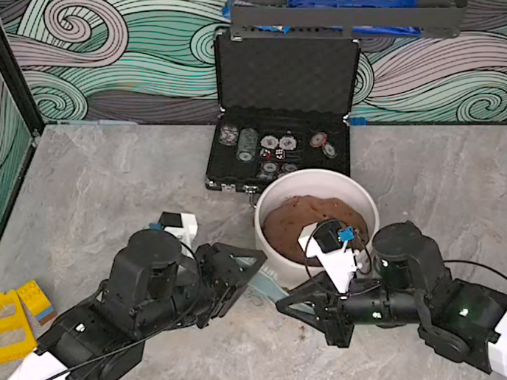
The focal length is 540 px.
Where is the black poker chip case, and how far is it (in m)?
(301, 90), 1.152 m
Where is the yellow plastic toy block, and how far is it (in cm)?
(12, 311), 93.2 cm
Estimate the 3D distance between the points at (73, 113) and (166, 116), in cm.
21.9
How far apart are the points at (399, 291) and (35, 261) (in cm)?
71.8
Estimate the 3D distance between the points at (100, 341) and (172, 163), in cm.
66.1
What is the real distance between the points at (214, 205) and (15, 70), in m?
0.515
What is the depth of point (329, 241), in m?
0.628
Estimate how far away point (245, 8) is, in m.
0.933
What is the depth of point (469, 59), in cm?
114.8
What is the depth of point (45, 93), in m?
1.207
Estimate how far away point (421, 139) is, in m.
1.212
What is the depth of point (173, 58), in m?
1.143
